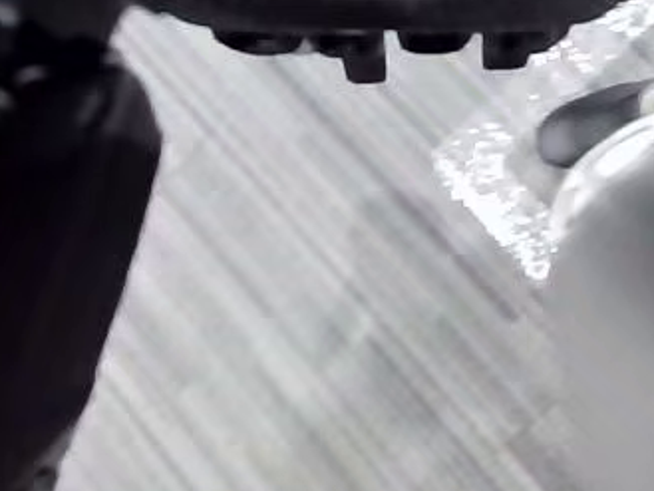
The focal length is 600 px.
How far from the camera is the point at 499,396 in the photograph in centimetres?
61.8

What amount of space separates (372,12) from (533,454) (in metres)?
0.627

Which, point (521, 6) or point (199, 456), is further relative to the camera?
point (199, 456)

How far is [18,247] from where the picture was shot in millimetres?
63

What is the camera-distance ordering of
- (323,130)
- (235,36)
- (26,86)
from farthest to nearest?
(323,130)
(235,36)
(26,86)

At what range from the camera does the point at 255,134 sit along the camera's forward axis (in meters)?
0.643

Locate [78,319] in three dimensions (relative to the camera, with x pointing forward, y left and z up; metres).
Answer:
(0.078, 0.031, -0.009)

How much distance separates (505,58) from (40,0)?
0.244 ft

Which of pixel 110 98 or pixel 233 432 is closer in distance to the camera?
pixel 110 98

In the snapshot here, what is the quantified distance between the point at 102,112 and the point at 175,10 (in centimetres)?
1.6

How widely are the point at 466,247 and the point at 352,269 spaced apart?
0.389 feet

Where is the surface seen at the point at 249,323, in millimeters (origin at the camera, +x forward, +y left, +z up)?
(686, 85, -84)

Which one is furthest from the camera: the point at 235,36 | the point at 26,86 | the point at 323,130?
the point at 323,130

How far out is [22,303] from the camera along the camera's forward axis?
68 mm

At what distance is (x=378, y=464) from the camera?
0.668 m

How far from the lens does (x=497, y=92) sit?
0.558m

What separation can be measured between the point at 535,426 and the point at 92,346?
59.7 cm

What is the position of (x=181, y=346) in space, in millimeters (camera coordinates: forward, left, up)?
(719, 166, -115)

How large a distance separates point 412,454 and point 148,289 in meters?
0.344

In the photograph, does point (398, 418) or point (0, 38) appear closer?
point (0, 38)

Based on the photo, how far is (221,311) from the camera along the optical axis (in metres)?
0.694

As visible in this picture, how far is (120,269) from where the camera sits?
8.2cm

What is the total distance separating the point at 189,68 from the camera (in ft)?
2.144
